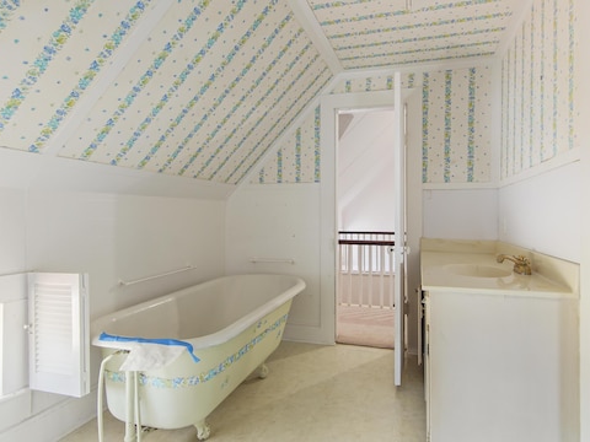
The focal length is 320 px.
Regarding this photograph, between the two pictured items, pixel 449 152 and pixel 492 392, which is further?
pixel 449 152

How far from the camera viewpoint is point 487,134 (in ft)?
7.93

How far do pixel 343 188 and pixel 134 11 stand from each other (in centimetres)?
508

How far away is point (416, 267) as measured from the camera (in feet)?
8.66

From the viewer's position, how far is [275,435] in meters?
1.76

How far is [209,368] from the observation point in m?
1.60

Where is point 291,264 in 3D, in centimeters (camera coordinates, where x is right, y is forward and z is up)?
(-1, 308, -42)

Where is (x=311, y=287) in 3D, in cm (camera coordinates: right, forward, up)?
(18, 301, -64)

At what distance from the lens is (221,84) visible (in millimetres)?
2045

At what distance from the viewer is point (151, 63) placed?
1.64 meters

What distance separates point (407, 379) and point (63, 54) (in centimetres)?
267

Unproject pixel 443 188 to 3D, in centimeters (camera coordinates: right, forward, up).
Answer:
(127, 256, 28)

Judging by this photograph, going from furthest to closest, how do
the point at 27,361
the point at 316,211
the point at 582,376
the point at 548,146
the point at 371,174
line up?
the point at 371,174 > the point at 316,211 > the point at 27,361 > the point at 548,146 > the point at 582,376

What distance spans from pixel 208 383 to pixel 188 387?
3.9 inches

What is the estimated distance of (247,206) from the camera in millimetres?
3240

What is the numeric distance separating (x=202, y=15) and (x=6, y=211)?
52.0 inches

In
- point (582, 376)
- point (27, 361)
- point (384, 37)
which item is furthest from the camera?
point (384, 37)

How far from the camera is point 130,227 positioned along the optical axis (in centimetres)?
228

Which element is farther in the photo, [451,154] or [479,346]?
[451,154]

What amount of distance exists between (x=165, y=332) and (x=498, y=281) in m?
2.06

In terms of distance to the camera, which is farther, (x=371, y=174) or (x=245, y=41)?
(x=371, y=174)

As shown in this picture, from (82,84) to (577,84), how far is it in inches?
81.5

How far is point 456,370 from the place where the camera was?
132 centimetres
